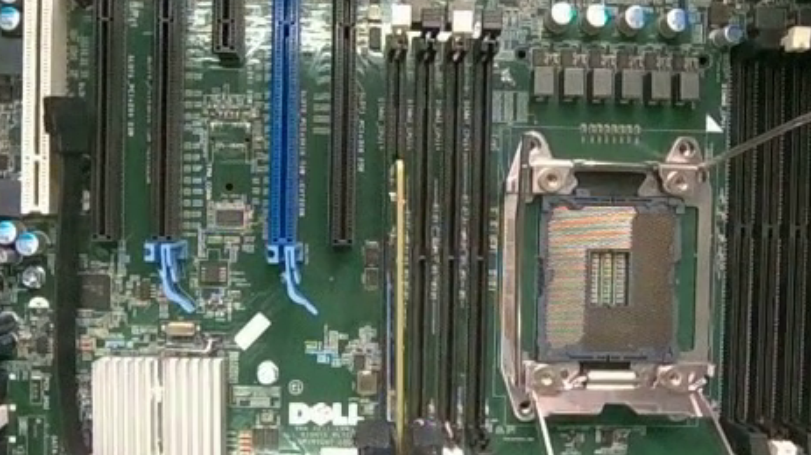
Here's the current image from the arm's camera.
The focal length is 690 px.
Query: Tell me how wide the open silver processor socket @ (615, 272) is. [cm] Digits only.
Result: 7.8
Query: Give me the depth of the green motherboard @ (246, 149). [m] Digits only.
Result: 0.244
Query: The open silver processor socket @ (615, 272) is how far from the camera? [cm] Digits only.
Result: 24.8
